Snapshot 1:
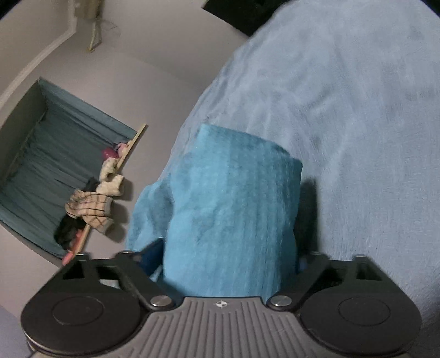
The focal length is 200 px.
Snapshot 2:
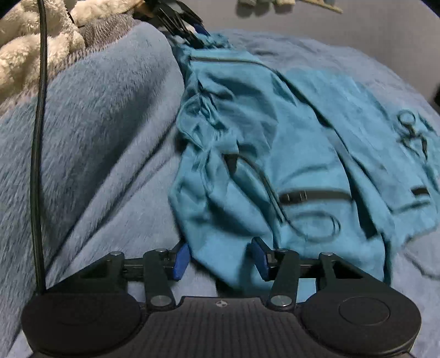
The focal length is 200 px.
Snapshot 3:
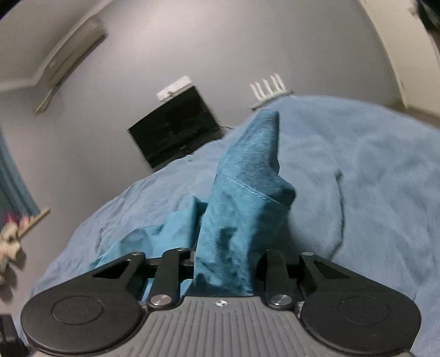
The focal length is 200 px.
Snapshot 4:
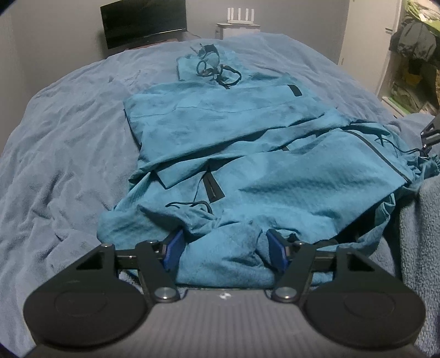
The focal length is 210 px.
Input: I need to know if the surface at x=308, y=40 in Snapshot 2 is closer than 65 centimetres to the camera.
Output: No
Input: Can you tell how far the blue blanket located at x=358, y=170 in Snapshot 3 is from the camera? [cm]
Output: 32.3 centimetres
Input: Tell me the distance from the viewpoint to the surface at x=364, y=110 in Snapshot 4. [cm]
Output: 63.2 centimetres
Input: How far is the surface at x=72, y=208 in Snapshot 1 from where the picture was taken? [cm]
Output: 166.9 centimetres
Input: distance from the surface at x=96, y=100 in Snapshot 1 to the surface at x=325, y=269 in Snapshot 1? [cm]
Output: 255.3 centimetres
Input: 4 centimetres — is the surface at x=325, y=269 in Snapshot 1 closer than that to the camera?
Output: No
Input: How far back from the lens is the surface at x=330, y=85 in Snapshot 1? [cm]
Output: 18.9 centimetres
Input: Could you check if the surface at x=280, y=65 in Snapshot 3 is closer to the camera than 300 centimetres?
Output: Yes
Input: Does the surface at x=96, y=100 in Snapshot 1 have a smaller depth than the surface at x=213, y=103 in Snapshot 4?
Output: No
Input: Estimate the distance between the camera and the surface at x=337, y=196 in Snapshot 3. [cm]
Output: 31.0 centimetres
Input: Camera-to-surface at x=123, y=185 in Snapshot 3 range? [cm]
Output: 225.5 centimetres
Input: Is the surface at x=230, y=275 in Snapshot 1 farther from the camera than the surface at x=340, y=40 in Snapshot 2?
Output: No
